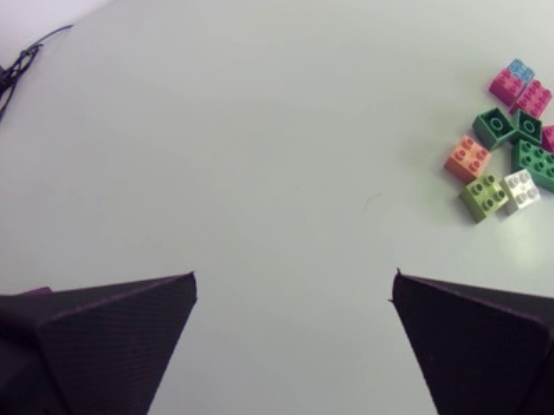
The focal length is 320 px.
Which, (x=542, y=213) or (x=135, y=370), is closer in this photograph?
(x=135, y=370)

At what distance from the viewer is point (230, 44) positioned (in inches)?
13.87

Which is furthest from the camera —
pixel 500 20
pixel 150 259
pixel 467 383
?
pixel 500 20

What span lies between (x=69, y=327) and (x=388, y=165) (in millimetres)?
261

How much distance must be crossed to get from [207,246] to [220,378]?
11.2cm

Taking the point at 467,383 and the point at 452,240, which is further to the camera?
the point at 452,240

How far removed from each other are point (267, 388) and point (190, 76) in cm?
33.5

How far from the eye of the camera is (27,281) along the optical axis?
288mm

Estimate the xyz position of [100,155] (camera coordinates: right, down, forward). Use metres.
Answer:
(-0.209, -0.060, 0.327)

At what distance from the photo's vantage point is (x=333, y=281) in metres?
0.24

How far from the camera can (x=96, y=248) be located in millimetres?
284

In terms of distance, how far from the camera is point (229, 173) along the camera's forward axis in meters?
0.28

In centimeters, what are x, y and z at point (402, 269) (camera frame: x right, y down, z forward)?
(9.8, 4.9, 23.0)

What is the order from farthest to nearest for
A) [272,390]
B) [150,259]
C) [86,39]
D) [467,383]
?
[86,39], [150,259], [272,390], [467,383]

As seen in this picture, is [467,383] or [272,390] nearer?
[467,383]

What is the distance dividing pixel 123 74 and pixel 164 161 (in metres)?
0.18

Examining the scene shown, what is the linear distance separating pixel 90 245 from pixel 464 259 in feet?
1.16

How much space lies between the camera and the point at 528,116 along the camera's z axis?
233 mm

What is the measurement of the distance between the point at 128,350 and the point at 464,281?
9.47 inches

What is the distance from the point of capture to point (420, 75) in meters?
0.29

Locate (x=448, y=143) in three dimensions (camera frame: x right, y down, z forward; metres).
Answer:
(0.160, -0.060, 0.260)

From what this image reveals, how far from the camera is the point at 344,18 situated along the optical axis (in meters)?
0.34

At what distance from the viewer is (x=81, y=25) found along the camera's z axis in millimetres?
480
